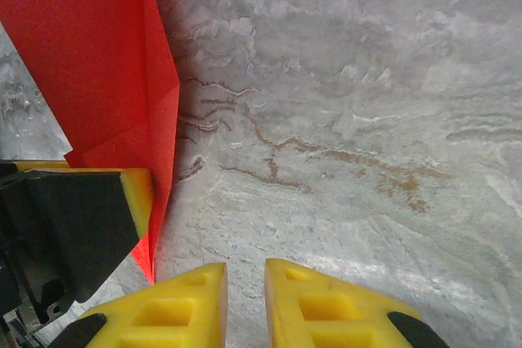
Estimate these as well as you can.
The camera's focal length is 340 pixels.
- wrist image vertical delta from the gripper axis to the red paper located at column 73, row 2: Up: 7 centimetres.
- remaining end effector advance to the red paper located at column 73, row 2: 11 centimetres.
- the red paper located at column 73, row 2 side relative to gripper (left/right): Left.
